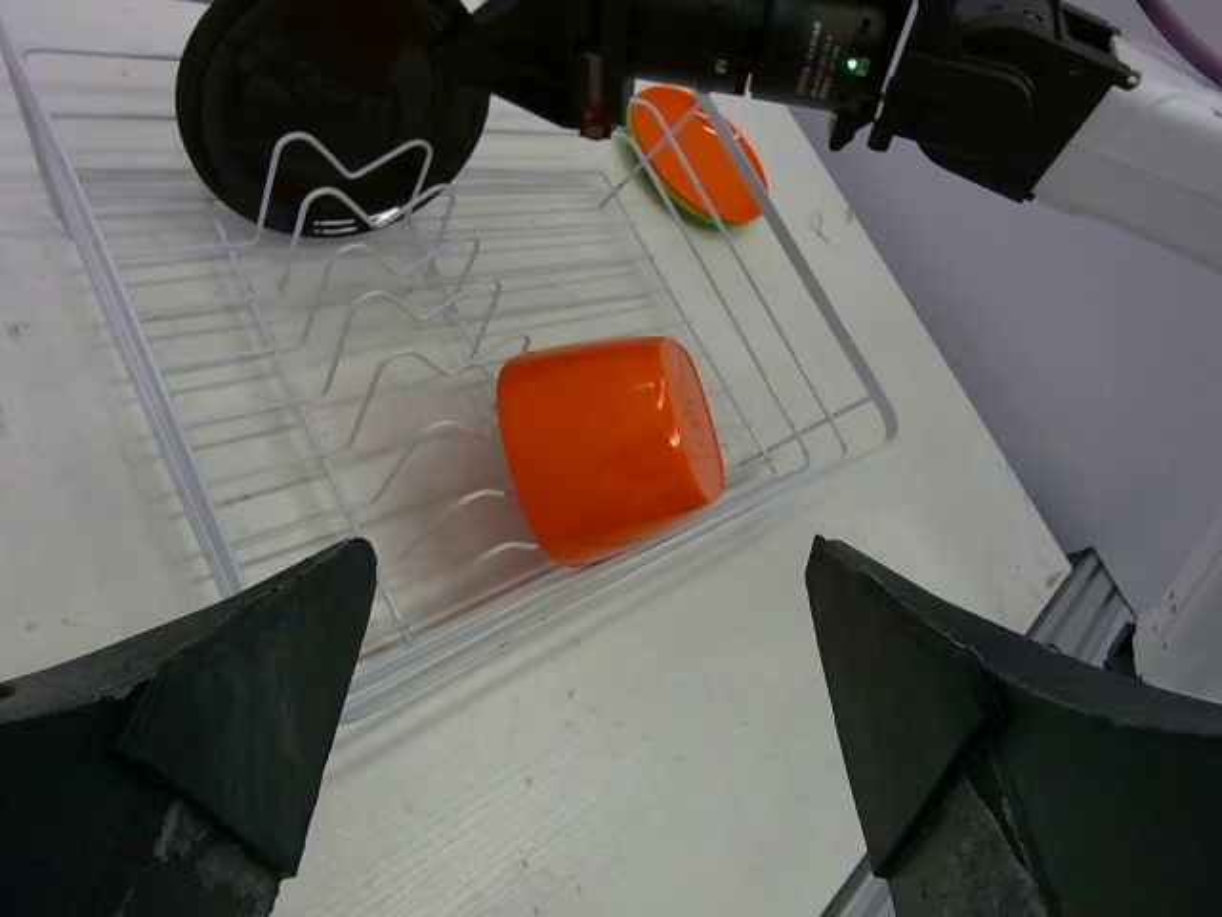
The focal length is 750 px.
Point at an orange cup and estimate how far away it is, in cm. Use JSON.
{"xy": [608, 438], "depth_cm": 33.7}
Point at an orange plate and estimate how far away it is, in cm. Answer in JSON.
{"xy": [697, 138], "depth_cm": 69.5}
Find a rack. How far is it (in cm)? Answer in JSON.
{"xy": [316, 377], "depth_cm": 39.4}
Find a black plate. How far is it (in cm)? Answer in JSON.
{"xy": [337, 71], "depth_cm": 33.9}
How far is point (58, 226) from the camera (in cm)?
35.2
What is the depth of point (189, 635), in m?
0.096
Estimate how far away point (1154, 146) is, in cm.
28.7
